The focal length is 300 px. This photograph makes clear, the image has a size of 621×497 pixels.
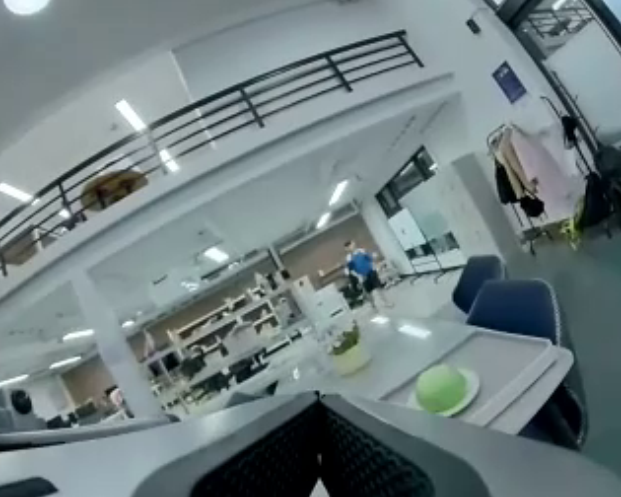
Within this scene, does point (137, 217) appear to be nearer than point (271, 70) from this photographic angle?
Yes

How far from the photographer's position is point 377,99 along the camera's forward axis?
137.19 inches

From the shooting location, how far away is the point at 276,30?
390.7 centimetres

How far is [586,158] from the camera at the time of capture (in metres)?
2.269

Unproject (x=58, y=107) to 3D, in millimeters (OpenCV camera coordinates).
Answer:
(-3566, -1993, 3276)

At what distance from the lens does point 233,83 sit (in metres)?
3.737

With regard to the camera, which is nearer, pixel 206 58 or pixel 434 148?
pixel 206 58

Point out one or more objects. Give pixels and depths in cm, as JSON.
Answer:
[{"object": "vegetable", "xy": [442, 385], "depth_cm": 48.7}]

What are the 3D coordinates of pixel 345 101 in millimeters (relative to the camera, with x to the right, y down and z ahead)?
(421, -1775, 3374)

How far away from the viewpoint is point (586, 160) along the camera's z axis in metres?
2.248

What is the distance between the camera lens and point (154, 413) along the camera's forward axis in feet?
9.193

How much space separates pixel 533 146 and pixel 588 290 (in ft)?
5.976

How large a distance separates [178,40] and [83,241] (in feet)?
9.808

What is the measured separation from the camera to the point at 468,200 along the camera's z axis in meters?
4.021

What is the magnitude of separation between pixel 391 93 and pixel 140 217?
3376mm

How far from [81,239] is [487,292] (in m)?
3.696

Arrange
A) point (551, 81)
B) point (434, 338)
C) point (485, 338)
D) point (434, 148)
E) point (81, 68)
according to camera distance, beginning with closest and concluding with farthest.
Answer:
point (485, 338), point (434, 338), point (551, 81), point (81, 68), point (434, 148)

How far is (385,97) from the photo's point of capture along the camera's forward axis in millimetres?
3525
